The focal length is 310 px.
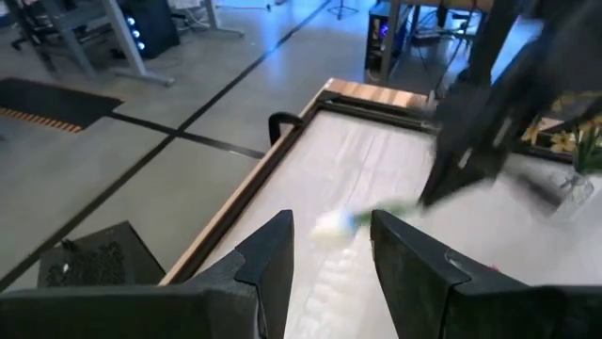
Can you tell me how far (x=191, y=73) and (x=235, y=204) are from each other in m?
2.703

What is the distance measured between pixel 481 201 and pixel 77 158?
7.891 ft

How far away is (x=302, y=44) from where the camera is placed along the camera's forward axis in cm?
334.6

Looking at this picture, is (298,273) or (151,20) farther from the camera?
(151,20)

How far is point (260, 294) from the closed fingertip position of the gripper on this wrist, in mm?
53

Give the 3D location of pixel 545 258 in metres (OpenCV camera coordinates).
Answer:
(0.423, 0.151, 0.530)

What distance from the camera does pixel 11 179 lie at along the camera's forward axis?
1940 millimetres

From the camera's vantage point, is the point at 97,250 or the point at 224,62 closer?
the point at 97,250

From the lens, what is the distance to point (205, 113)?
2443 millimetres

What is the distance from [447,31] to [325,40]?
1244mm

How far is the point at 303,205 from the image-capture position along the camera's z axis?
637 millimetres

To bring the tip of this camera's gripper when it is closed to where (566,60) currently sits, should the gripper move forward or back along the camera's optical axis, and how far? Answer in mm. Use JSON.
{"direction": "forward", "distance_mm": 131}

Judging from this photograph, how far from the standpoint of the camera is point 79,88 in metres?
2.800

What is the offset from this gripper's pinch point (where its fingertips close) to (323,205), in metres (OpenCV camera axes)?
(0.029, 0.050, 0.526)

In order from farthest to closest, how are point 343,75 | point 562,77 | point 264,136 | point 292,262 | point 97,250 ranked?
point 343,75
point 264,136
point 97,250
point 562,77
point 292,262

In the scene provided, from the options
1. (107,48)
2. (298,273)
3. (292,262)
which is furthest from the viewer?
(107,48)

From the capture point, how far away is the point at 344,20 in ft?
12.459

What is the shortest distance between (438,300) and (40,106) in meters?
3.436

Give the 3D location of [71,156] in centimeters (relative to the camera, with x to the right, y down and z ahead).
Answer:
(-160.6, -10.9, 208.7)

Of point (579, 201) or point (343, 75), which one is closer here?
point (579, 201)

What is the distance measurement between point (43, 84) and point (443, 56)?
3775 mm

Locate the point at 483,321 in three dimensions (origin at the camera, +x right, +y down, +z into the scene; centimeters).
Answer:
(2.9, 2.4, 4.9)

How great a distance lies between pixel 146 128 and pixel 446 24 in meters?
2.829

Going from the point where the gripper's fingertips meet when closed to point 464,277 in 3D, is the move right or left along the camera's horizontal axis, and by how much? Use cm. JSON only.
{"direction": "right", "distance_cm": 2.2}

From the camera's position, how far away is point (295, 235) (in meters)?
0.587

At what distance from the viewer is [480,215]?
23.78 inches

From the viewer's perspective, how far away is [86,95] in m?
2.698
